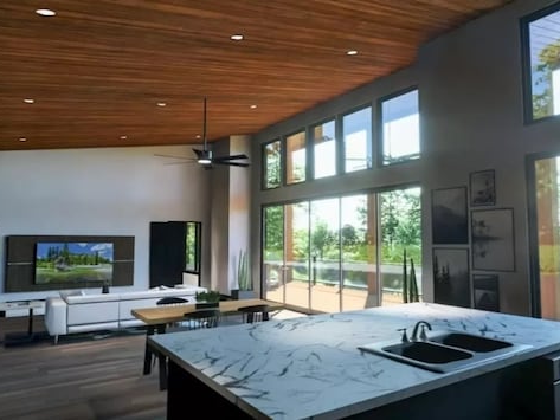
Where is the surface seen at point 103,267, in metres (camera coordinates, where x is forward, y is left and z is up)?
(10.14, 3.87, -1.28)

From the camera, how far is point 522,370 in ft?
8.23

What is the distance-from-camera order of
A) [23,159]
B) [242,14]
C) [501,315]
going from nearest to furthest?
[501,315]
[242,14]
[23,159]

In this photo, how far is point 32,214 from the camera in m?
9.63

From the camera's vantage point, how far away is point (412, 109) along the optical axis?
22.1ft

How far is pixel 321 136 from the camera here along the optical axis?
8.79 meters

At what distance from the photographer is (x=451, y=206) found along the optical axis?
5.66 metres

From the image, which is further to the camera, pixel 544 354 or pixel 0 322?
pixel 0 322

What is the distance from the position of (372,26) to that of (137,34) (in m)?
2.46

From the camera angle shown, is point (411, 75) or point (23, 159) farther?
point (23, 159)

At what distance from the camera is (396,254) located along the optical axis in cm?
695

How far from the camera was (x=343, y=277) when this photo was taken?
808 cm

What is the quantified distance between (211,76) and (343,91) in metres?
2.65

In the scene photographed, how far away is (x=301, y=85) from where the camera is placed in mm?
7094

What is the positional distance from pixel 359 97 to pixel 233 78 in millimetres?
2443

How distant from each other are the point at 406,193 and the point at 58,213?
730 cm

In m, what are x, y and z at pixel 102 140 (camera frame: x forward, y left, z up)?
(9.43, 3.62, 1.43)

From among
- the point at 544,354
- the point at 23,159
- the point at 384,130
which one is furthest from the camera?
the point at 23,159

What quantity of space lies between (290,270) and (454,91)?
16.9 feet

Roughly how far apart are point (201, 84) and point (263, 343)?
15.5 feet

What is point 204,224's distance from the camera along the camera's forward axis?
11347 mm

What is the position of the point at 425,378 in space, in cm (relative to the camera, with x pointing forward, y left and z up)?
(186, -60, -70)

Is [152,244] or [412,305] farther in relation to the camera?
[152,244]
